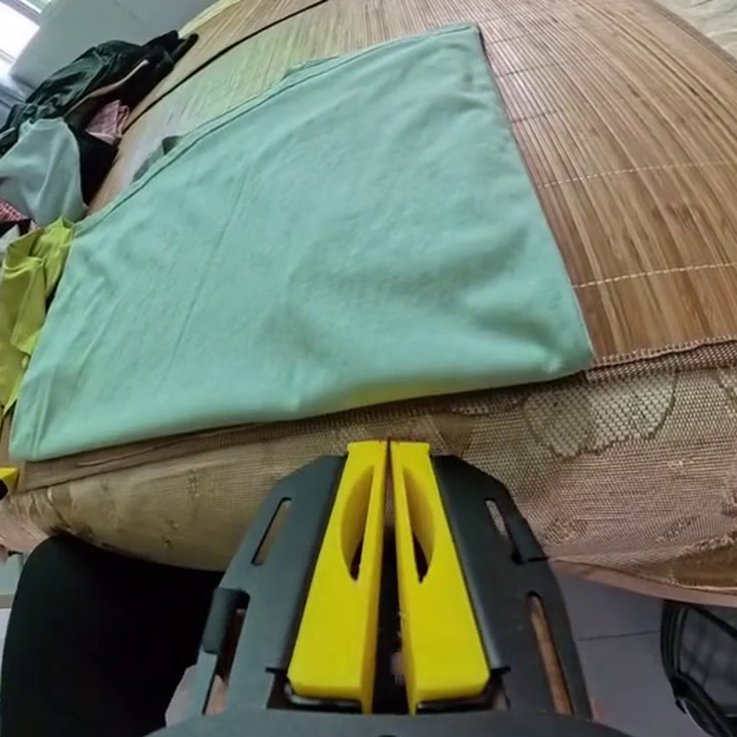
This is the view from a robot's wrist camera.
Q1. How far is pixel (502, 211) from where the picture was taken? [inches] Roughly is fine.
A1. About 7 in.

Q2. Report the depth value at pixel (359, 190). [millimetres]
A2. About 251 mm.

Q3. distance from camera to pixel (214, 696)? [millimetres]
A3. About 49 mm.

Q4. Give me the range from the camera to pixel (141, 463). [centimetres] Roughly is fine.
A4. About 27 cm.

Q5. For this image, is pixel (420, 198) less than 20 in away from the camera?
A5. Yes.

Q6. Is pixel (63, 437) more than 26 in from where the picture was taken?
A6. No.

